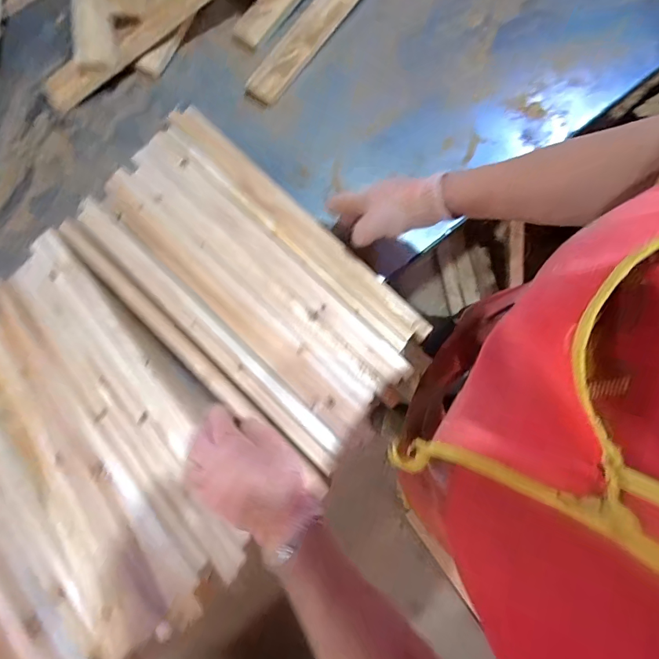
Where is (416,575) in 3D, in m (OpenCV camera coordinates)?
(0.257, 0.727, 1.203)

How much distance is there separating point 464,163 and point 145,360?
58.0cm

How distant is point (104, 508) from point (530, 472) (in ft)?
1.612

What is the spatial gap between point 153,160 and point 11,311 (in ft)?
0.923

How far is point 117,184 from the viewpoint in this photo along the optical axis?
58.0 cm

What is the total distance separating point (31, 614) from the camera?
0.472 m

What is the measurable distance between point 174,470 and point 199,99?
57.2 centimetres

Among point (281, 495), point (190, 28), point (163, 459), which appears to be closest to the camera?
point (281, 495)

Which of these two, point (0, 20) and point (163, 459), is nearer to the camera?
point (163, 459)

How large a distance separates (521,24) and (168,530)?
979mm

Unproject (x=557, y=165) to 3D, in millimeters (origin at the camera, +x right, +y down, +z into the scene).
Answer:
(223, -160, 393)

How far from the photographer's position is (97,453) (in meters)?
0.502

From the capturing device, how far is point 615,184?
0.373 m

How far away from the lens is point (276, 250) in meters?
0.568

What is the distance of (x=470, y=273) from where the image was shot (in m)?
1.333

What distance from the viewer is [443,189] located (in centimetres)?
44.9

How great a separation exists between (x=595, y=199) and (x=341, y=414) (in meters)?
0.362

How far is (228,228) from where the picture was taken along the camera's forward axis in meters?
0.574

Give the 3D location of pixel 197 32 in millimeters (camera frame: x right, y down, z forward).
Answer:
(-215, -483, 653)

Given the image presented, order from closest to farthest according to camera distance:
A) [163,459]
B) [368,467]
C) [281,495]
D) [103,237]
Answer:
[281,495], [163,459], [103,237], [368,467]

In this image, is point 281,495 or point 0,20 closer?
point 281,495

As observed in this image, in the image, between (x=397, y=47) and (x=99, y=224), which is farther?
(x=397, y=47)

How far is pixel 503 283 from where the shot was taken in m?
1.470
